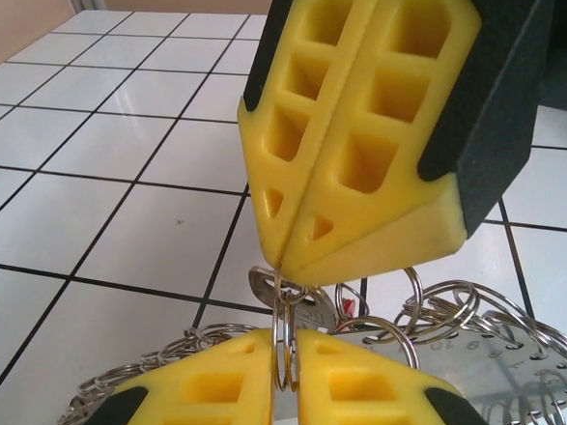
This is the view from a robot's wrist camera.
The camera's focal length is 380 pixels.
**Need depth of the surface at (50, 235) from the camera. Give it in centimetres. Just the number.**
29.3

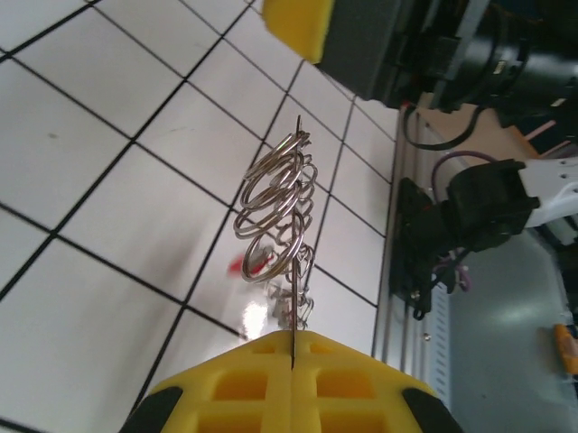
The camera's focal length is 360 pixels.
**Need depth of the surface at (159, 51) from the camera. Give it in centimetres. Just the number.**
34.9

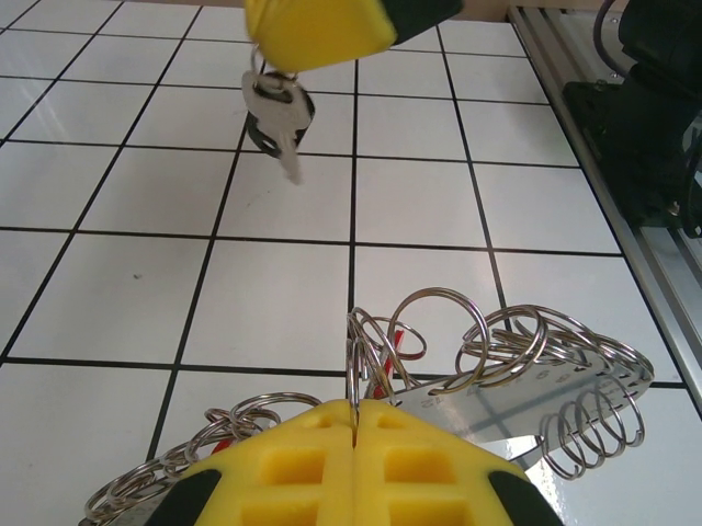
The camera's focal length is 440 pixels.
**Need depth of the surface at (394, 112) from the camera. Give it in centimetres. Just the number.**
41.9

